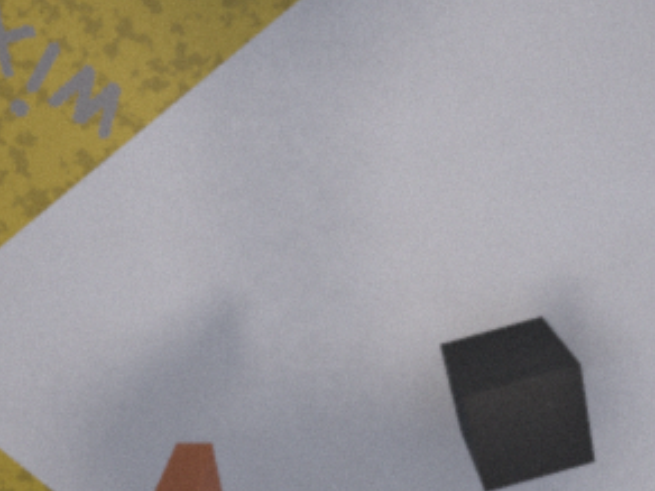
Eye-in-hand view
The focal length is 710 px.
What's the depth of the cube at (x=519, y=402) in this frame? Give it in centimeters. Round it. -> 20 centimeters
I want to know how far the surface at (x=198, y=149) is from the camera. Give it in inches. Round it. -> 8 inches
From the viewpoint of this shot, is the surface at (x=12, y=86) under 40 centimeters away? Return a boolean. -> true
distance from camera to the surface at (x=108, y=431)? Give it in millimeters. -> 242 millimeters
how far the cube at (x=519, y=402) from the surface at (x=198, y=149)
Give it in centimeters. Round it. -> 12 centimeters
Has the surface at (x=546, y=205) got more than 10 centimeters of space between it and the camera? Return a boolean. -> true
